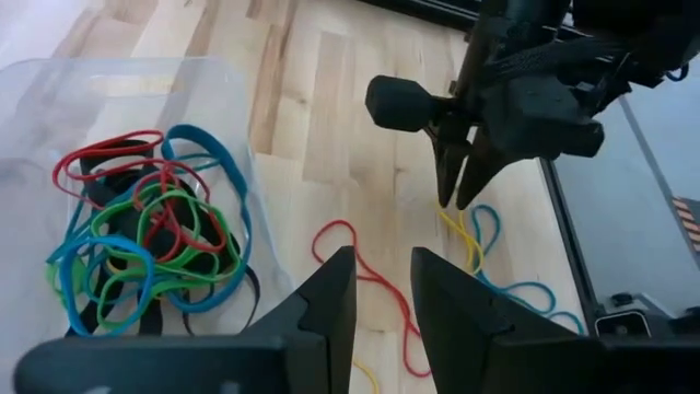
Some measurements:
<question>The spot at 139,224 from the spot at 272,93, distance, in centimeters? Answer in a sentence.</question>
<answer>From the spot at 139,224 to the spot at 272,93 it is 19.9 centimeters.</answer>
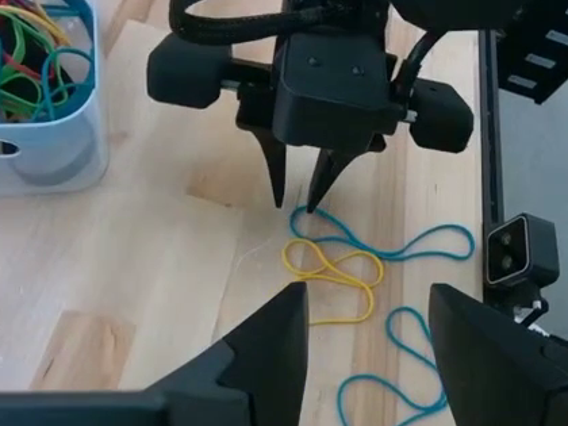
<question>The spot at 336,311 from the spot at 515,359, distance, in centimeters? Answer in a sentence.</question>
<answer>From the spot at 336,311 to the spot at 515,359 it is 23.3 centimeters.</answer>
